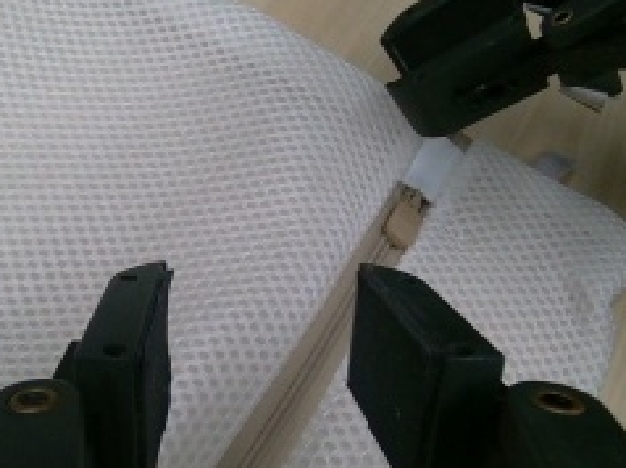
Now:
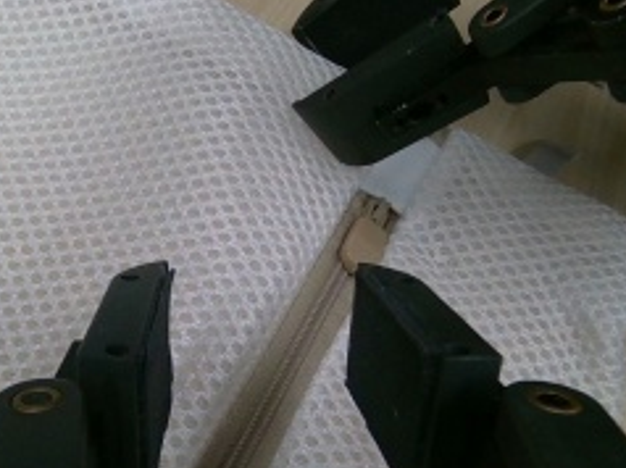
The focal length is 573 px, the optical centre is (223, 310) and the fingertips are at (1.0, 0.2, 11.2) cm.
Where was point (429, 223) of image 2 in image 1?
[454, 210]
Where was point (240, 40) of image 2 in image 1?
[308, 63]
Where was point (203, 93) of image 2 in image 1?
[278, 103]
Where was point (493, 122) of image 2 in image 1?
[507, 135]
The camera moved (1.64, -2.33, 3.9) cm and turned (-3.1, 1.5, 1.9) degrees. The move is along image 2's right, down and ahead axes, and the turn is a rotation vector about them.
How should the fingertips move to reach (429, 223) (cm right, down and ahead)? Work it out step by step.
Match in image 1: (454, 210)
Lens distortion: small
With the camera's turn undone = (454, 210) rotated by (3.1, -1.5, -1.9) degrees = (435, 171)
Parallax in y = 171 - 223 = -52 px
Pixels from centre = 171 - 310 = -139 px
Depth = (focal length × move down - pixels from centre × move ahead) / parallax = (573 × (-2.33) - (-139) × 3.9) / (-52) = (-1335.09 - (-542.1)) / (-52) = -792.99 / (-52) = 15.2 cm
Right of the camera = (x - centre x) × depth / focal length = (429 - 223) × 15.2 / 573 = 5.5 cm
Down from the camera = (y - centre y) × depth / focal length = (223 - 310) × 15.2 / 573 = -2.3 cm
From the fingertips = (right, down, depth) - fingertips = (5.5, -2.3, 15.2) - (1.0, 0.2, 11.2) = (4.5, -2.5, 4.0) cm
Would the fingertips close on that exact spot? no
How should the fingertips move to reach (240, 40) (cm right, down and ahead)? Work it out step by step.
Match in image 1: (308, 63)
Lens distortion: small
With the camera's turn undone = (308, 63) rotated by (3.1, -1.5, -1.9) degrees = (286, 24)
Parallax in x = 286 - 240 = 46 px
Pixels from centre = 286 - 223 = 63 px
Depth = (focal length × move right - pixels from centre × move ahead) / parallax = (573 × 1.64 - 63 × 3.9) / 46 = (939.72 - 245.7) / 46 = 694.02 / 46 = 15.1 cm
Right of the camera = (x - centre x) × depth / focal length = (240 - 223) × 15.1 / 573 = 0.4 cm
Down from the camera = (y - centre y) × depth / focal length = (40 - 310) × 15.1 / 573 = -7.1 cm
From the fingertips = (right, down, depth) - fingertips = (0.4, -7.1, 15.1) - (1.0, 0.2, 11.2) = (-0.6, -7.3, 3.9) cm
Would the fingertips close on that exact spot? no
